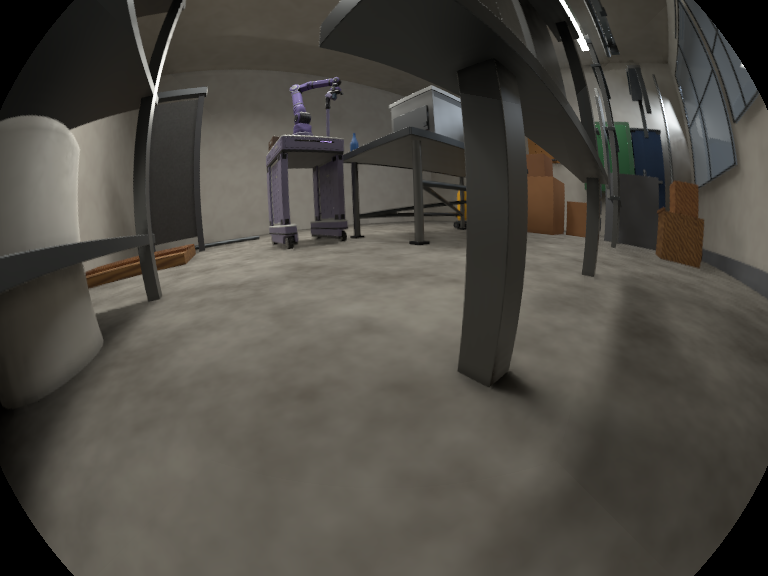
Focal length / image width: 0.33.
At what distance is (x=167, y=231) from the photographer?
2378 millimetres

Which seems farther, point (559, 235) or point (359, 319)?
point (559, 235)

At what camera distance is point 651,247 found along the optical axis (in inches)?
84.67

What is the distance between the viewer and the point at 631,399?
0.713 feet

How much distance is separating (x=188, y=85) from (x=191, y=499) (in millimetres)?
6960

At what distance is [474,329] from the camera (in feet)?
1.058

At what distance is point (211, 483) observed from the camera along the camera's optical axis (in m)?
0.161

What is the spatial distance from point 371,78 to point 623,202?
6.555 metres

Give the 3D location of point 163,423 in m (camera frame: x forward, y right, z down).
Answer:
(0.219, -0.301, 0.185)

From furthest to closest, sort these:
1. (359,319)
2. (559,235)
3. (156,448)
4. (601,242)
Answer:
1. (559,235)
2. (601,242)
3. (359,319)
4. (156,448)

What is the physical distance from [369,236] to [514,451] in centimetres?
258.9

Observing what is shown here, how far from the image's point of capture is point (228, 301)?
28.40 inches

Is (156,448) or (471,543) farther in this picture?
(156,448)

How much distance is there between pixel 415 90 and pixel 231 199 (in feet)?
19.884

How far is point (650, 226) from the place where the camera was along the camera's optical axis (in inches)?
82.77

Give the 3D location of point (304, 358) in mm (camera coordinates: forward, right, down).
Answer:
(413, -137, 121)

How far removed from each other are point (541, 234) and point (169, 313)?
390.4 cm

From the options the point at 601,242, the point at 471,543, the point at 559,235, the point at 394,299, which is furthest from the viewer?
the point at 559,235

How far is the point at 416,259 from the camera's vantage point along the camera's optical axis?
126.8cm

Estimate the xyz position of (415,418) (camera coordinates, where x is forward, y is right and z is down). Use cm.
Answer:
(27.6, 3.8, 15.6)

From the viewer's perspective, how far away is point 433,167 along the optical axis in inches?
109.65

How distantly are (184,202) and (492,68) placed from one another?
3593 millimetres

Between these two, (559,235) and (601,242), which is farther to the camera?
(559,235)
